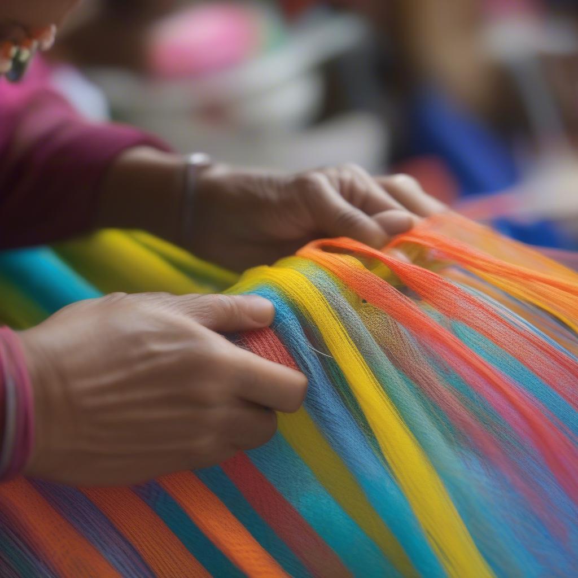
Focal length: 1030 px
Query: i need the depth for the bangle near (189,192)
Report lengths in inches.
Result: Its depth is about 23.7 in.
